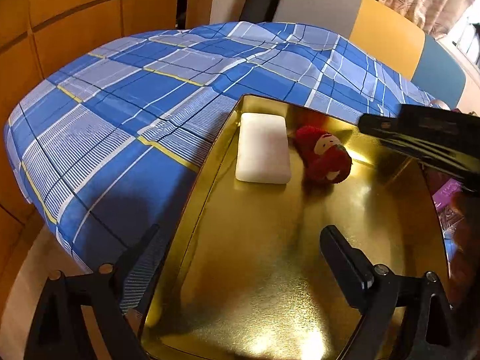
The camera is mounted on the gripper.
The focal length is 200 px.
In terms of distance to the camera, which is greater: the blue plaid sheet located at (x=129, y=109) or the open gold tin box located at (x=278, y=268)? The blue plaid sheet
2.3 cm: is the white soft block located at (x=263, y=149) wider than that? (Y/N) Y
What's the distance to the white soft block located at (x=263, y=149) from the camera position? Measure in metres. Roughly 0.223 m
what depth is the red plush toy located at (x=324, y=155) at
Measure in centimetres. Roughly 20.5 cm
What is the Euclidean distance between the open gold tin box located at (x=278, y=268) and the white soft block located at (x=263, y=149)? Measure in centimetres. Roughly 12.6 cm
